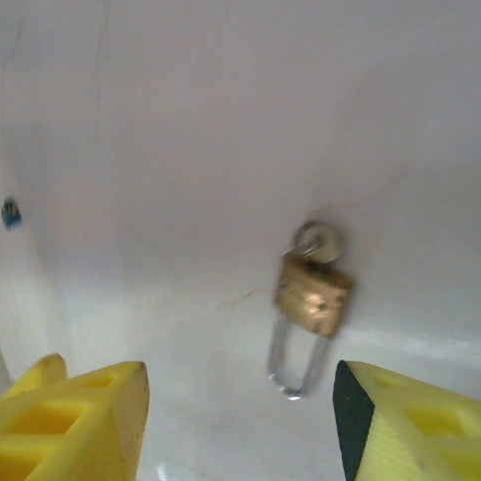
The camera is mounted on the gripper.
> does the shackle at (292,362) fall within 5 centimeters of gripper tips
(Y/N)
N.
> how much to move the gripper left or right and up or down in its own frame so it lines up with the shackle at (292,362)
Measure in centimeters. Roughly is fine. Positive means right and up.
(2, -7)
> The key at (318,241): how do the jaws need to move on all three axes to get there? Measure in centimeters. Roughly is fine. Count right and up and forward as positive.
(3, 0, 7)
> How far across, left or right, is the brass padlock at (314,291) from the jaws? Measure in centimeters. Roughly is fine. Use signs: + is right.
3
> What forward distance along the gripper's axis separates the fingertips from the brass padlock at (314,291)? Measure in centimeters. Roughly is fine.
6
